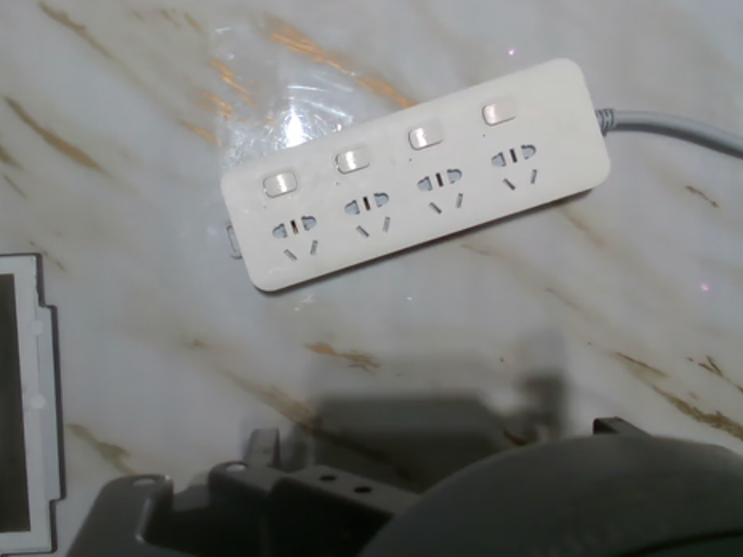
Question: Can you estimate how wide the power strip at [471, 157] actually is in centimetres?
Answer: 7.1 cm

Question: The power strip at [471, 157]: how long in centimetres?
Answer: 20.6 cm

